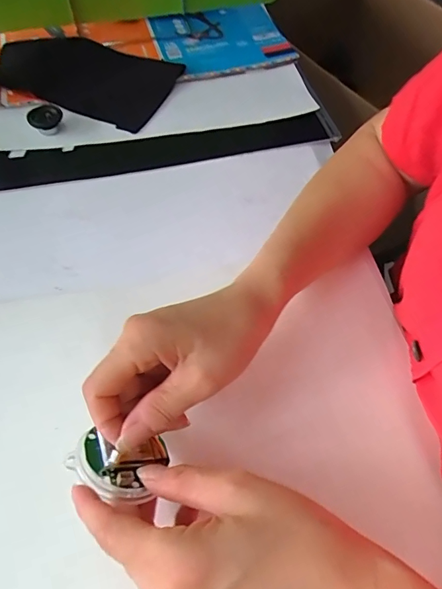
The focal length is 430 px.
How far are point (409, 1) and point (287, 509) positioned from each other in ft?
4.764

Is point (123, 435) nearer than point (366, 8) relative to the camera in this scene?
Yes

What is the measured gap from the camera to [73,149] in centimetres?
46.6

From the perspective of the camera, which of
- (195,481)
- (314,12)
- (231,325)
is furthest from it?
(314,12)

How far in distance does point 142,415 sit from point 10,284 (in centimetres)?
20.2

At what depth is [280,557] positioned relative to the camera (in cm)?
18.9

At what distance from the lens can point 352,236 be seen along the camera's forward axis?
0.361 metres

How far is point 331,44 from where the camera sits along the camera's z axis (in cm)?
115.2

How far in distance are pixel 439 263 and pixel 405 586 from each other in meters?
0.165

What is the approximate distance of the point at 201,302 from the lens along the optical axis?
27.5 cm

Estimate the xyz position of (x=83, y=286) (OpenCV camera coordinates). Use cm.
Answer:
(-12.1, -0.7, 38.3)

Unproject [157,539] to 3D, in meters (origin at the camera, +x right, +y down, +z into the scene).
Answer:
(-0.029, 0.111, 0.196)

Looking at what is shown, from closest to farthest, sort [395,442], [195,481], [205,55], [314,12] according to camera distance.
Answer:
1. [195,481]
2. [395,442]
3. [205,55]
4. [314,12]

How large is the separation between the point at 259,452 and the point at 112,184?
0.293 m

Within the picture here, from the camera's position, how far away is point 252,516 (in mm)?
204

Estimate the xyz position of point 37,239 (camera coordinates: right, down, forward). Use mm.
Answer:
(-170, -51, 401)

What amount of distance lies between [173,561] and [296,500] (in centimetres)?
6.5

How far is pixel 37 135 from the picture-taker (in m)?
0.465

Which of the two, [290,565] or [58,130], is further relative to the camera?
[58,130]

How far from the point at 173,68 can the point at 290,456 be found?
0.478 m

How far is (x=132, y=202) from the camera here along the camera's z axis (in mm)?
434

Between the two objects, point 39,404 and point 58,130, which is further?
point 58,130

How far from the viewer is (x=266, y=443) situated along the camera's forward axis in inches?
11.82
